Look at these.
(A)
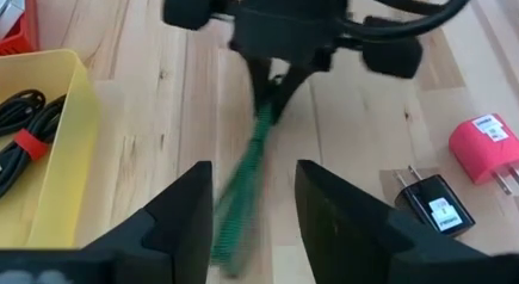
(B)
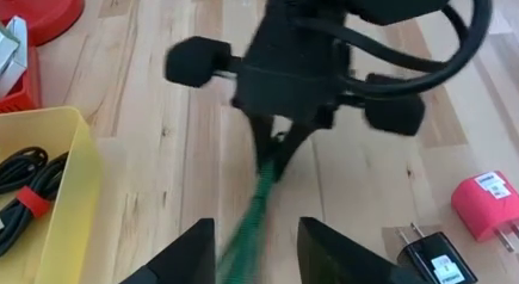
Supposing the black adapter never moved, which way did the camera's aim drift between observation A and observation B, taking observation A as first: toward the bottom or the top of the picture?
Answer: the top
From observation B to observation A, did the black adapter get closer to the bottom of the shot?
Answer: no
